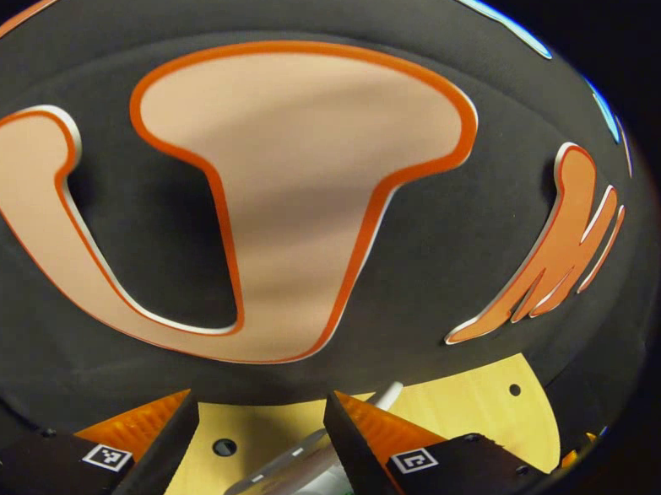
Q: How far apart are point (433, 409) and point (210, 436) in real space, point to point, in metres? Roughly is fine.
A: 0.57 m
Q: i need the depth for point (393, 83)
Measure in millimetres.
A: 87 mm
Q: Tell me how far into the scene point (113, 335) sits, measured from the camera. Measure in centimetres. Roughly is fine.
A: 19 cm
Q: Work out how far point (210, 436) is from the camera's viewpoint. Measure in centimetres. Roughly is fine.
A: 39 cm
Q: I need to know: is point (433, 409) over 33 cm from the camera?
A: yes
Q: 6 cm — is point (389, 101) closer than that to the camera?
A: no
